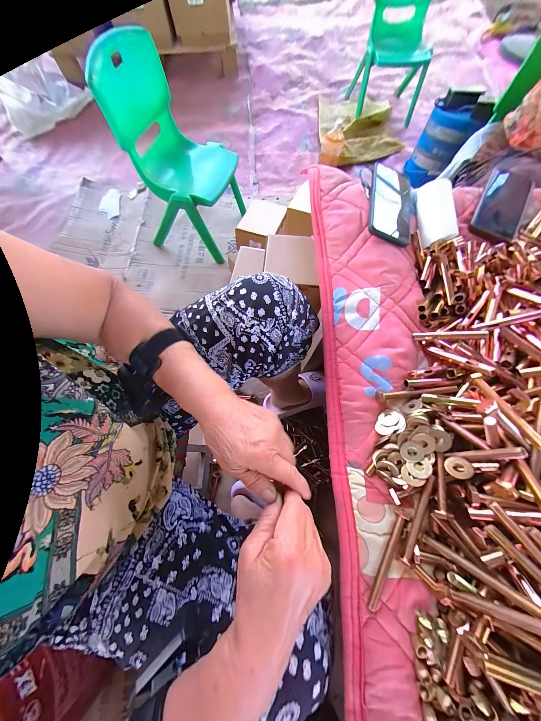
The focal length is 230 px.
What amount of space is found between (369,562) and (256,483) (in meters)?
0.169

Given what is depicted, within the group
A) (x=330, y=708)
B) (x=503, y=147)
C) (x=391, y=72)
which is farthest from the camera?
(x=391, y=72)

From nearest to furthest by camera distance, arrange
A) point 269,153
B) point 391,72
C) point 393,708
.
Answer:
point 393,708, point 269,153, point 391,72

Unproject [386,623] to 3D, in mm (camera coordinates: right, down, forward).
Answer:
(125, 283, 244)

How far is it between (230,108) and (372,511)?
1.790 m

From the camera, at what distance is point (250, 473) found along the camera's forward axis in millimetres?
222

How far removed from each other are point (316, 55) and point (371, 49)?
0.338m

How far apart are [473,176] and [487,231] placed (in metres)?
0.510

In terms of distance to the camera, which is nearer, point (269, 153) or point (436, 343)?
point (436, 343)

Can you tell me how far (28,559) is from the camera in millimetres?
180

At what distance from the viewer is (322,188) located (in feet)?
1.364

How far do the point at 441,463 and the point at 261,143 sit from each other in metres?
1.463

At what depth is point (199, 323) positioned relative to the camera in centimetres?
31.6

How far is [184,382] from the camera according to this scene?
0.774 ft

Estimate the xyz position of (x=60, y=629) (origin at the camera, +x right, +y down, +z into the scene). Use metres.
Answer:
(-0.240, 0.309, 0.261)

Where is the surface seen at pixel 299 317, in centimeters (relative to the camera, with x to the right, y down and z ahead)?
(4.0, -6.0, 31.8)

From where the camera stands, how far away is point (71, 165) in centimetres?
109.7

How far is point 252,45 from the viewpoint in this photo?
0.909 metres

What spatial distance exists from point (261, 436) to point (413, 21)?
2.228 metres

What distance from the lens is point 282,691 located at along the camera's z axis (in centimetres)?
22.3

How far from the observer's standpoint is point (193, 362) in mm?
257

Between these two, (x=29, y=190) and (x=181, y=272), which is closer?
(x=181, y=272)
